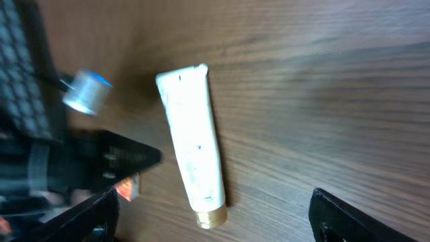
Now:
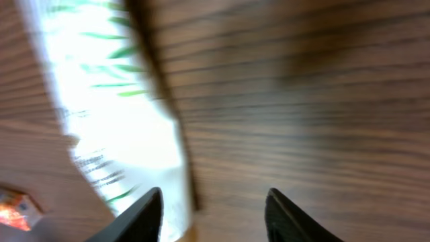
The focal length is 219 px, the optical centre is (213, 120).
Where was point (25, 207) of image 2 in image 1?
[135, 182]
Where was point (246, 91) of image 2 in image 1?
[355, 142]
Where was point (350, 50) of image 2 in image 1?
[425, 136]
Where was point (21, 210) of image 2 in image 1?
[133, 183]
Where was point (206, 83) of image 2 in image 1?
[331, 131]
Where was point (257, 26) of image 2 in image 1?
[373, 111]
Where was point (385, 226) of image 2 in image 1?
out of view
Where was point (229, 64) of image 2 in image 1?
[350, 126]
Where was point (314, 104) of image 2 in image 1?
[396, 160]
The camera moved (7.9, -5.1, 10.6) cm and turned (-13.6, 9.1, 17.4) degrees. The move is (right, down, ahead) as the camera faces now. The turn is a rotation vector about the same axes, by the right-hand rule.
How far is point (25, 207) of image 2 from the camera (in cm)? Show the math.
Same point in image 1: (135, 182)
Lens distortion: small
Corrected for the turn = (135, 182) rotated by (13.6, -9.1, -17.4) degrees = (114, 157)
Shift in x = 114 − 25 = 89 px
Pixels from centre = 114 − 213 = -99 px
Depth = (focal length × move right − pixels from centre × move ahead) ÷ shift = (219 × 7.9 − (-99) × 10.6) ÷ 89 = (1730.1 − (-1049.4)) ÷ 89 = 2779.5 ÷ 89 = 31.2 cm
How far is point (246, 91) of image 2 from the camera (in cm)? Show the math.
Same point in image 1: (355, 142)
Lens distortion: small
Corrected for the turn = (355, 142) rotated by (13.6, -9.1, -17.4) degrees = (306, 55)
Shift in x = 306 − 246 = 60 px
Pixels from centre = 306 − 213 = 93 px
Depth = (focal length × move right − pixels from centre × move ahead) ÷ shift = (219 × 7.9 − 93 × 10.6) ÷ 60 = (1730.1 − 985.8) ÷ 60 = 744.3 ÷ 60 = 12.4 cm
